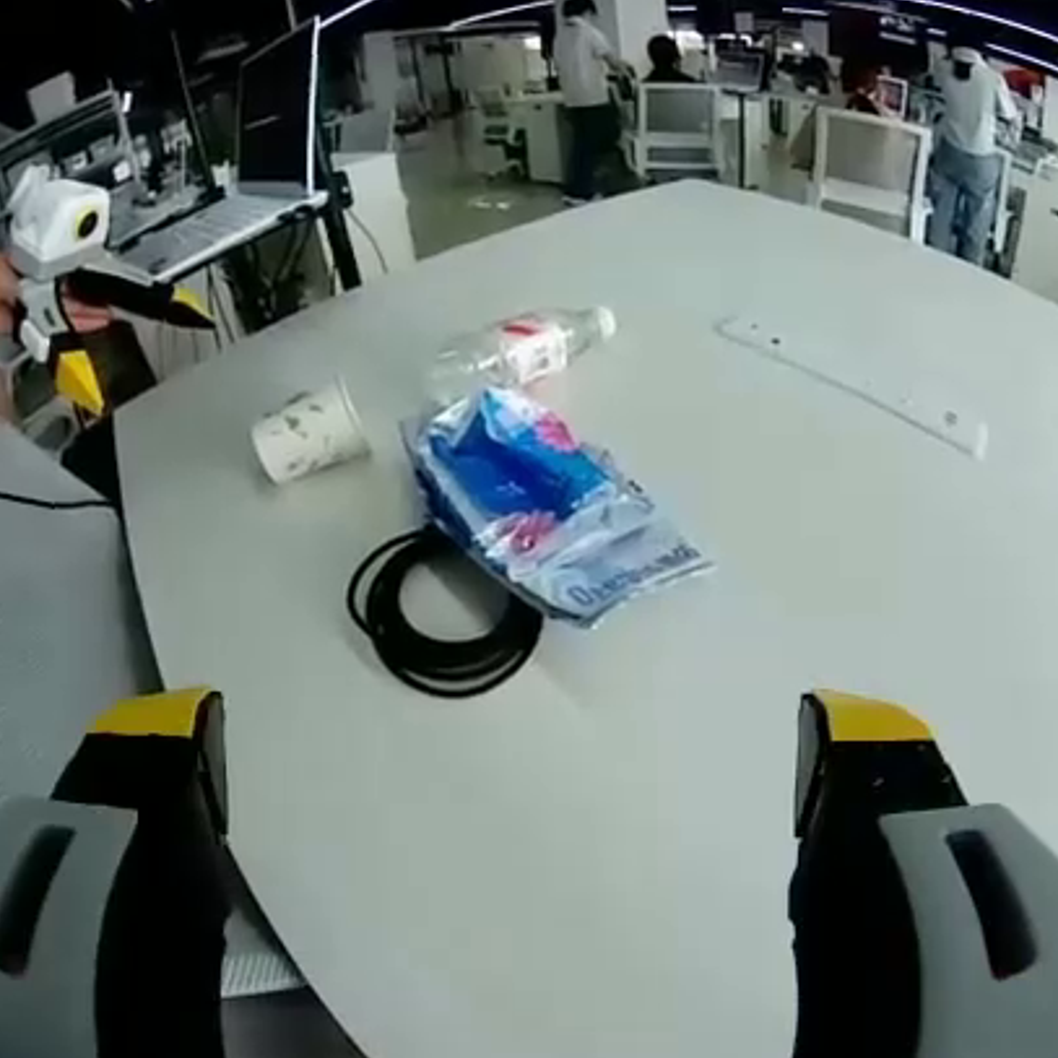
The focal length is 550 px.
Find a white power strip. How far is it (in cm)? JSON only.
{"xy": [952, 425], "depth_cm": 36.3}
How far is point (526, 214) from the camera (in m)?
3.388
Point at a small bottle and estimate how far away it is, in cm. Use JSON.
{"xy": [513, 352], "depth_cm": 44.3}
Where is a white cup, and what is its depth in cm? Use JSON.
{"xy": [310, 432], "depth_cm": 38.7}
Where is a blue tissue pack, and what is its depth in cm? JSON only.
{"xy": [536, 503], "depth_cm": 30.3}
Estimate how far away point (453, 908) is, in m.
0.178
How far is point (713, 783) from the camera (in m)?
0.208
